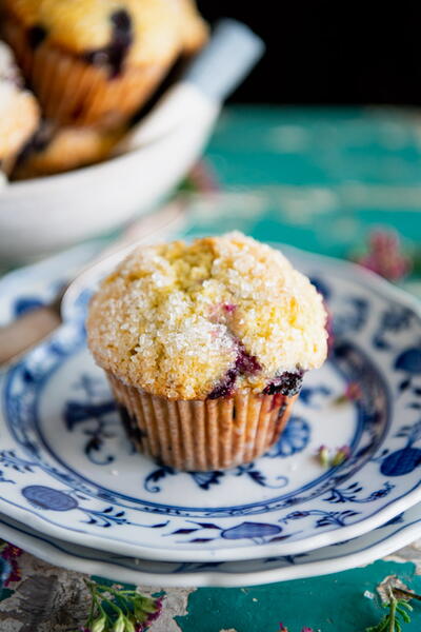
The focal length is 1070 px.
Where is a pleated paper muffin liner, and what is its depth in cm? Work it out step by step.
Pixel: (202, 426)
Opposite edges: (124, 423), (282, 430)
Span in pixels = sqrt((282 - 124)**2 + (430 - 423)**2) = 158 px
Actual span ~ 5.3 cm
Distance from the camera = focal length * actual span / span in pixels = 1070 * 5.3 / 158 = 35.9 cm
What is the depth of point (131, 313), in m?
0.35
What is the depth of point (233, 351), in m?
0.34
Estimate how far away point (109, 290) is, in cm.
36.7
